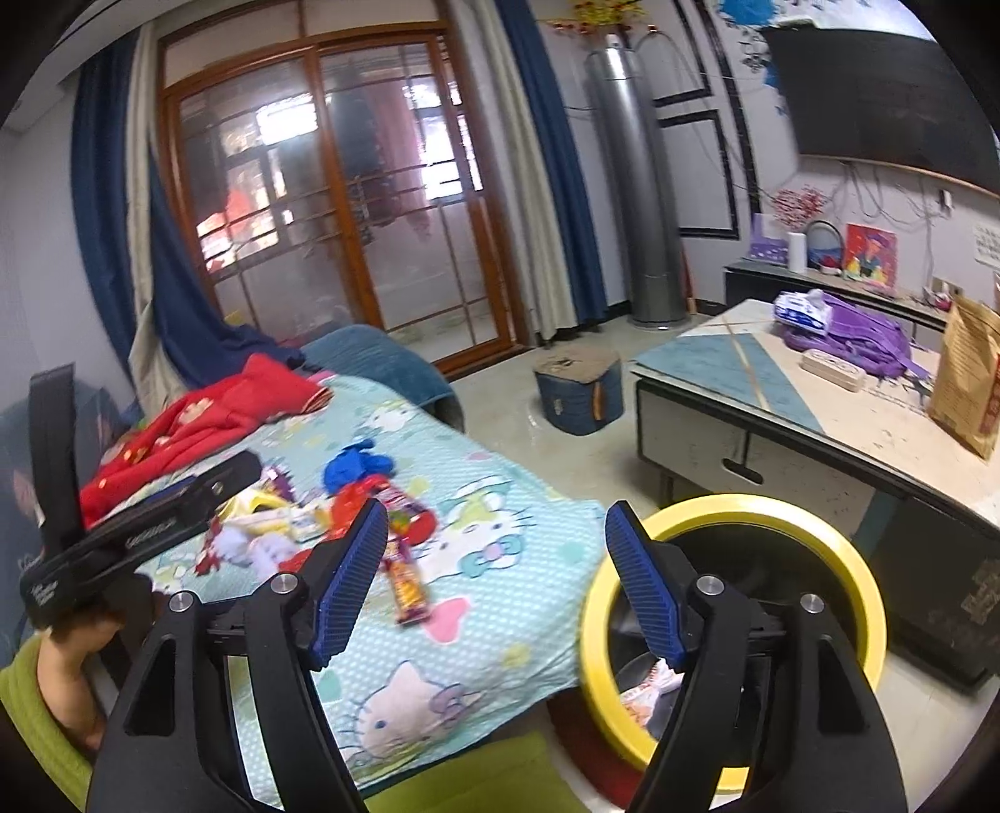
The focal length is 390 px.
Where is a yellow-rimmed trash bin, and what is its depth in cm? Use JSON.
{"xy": [798, 556], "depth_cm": 26.4}
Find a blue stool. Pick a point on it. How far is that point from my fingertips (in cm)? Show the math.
Where the fingertips would meet: pixel (500, 516), depth ~ 12.9 cm
Blue stool: pixel (579, 391), depth ~ 129.8 cm
Ahead = object depth - fingertip depth = 129.8 - 12.9 = 116.9 cm
Right of the fingertips ~ 28.0 cm
Down from the fingertips ~ -10.1 cm
Distance = sqrt(ahead**2 + right**2 + down**2) = sqrt(116.9**2 + 28.0**2 + (-10.1)**2) = 120.6 cm
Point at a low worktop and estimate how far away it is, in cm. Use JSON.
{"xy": [813, 426], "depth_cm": 48.6}
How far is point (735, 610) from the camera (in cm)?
6.2
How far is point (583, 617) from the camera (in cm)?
24.1
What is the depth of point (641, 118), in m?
1.607
